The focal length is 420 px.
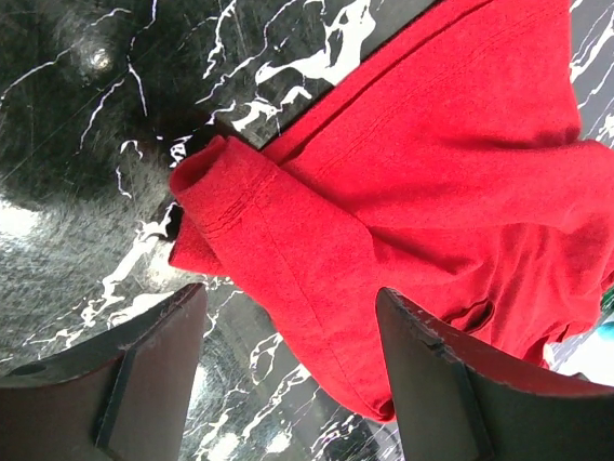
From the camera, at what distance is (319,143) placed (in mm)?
189

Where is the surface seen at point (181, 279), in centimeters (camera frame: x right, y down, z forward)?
(-5.8, 2.3, 19.2)

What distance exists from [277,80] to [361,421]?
35.1 centimetres

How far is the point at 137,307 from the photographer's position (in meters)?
0.19

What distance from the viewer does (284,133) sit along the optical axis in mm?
180

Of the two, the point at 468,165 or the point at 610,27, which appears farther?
the point at 610,27

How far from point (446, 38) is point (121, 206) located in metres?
0.16

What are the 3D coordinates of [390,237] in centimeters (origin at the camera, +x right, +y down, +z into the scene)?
(4.9, 0.4, 24.9)

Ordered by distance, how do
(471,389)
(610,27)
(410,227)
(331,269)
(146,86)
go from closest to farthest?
(471,389) < (146,86) < (331,269) < (410,227) < (610,27)

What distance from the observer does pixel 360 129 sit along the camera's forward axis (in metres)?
0.20

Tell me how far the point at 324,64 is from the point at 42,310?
15.0cm

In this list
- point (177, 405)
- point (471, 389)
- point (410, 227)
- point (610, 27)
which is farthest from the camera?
point (610, 27)

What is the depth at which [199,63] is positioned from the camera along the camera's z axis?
0.15 m

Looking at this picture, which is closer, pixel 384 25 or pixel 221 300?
pixel 384 25

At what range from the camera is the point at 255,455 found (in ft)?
1.07

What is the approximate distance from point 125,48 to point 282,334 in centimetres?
17.2

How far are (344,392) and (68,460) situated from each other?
293mm

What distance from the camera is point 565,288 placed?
0.48 m

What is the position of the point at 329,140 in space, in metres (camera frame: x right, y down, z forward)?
(0.010, -0.040, 0.190)

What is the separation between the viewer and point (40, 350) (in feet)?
0.56

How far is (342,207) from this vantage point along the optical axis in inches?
8.40

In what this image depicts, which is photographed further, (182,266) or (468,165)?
(468,165)

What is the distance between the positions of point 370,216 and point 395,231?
0.03 m
